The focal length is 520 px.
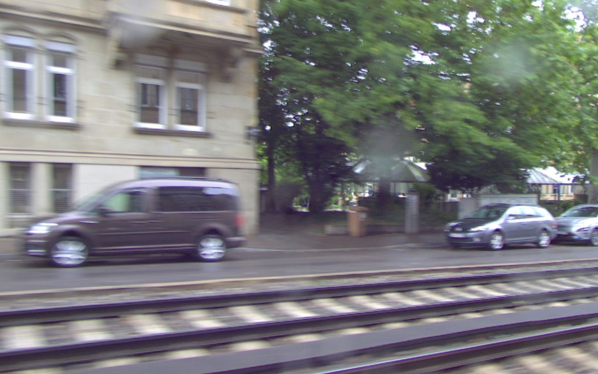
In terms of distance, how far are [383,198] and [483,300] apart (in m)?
16.7

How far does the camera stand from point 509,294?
25.3ft

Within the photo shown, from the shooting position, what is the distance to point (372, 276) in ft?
29.5

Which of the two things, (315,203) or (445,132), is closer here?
(445,132)

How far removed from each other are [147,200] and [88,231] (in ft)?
4.43

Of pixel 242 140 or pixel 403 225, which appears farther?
pixel 403 225

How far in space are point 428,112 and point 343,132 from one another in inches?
98.8

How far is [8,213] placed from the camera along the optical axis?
45.4 feet

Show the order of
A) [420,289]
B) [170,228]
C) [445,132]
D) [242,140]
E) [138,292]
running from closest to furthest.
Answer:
[138,292] → [420,289] → [170,228] → [445,132] → [242,140]

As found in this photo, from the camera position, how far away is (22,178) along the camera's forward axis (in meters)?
14.0

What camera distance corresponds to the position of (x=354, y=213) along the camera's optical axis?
1899 centimetres

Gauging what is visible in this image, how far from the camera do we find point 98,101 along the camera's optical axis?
14.8m

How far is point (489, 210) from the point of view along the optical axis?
61.9 feet

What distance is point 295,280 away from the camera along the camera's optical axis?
27.0 ft

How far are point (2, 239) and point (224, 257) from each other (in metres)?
6.09

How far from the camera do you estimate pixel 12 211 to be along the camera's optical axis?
45.6 ft

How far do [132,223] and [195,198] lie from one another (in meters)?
1.50

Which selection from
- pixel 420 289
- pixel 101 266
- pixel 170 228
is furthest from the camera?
pixel 170 228

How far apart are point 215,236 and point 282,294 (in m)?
4.74

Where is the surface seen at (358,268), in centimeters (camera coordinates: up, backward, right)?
(-138, -907, 104)

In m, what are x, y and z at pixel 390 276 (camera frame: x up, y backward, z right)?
(-1.52, -9.15, 1.60)

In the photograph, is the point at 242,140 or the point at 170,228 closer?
the point at 170,228

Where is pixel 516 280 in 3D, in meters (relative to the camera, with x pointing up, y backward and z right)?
(-1.68, -9.79, 4.07)
